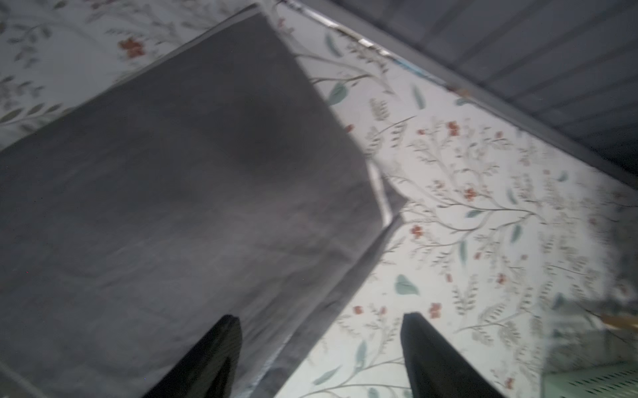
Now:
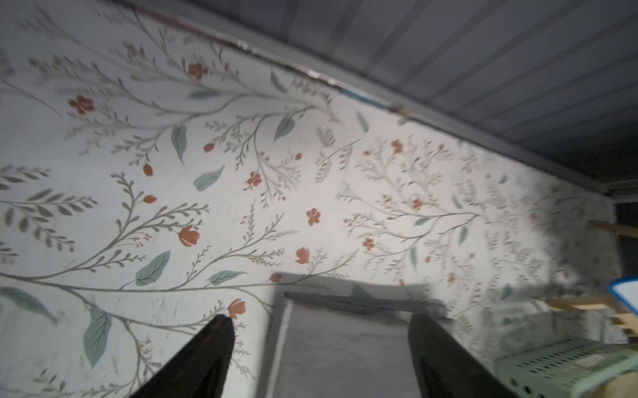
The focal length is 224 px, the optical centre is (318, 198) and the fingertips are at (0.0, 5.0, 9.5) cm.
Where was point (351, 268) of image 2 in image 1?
[397, 256]
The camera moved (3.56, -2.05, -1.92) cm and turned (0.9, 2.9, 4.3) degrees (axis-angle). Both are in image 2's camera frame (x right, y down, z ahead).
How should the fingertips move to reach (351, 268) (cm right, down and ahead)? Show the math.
Same point in image 1: (397, 256)
Lens distortion: small
With the camera's turn undone = (397, 256) rotated by (-0.9, -2.9, -4.3) degrees = (389, 253)
Disparity in x = 389 − 351 = 38 px
Pixels from centre = 389 − 318 = 71 px
Depth = (focal length × move right − pixels from centre × move ahead) / disparity = (224 × 3.56 − 71 × (-1.92)) / 38 = (797.44 − (-136.32)) / 38 = 933.76 / 38 = 24.6 cm
Right of the camera ≈ 3.6 cm
Down from the camera ≈ 7.3 cm
From the fingertips = (right, down, depth) − fingertips = (3.6, 7.3, 24.6) − (0.0, 5.0, 9.5) = (3.6, 2.3, 15.1) cm
If I closed now, would that point be between the fingertips? no
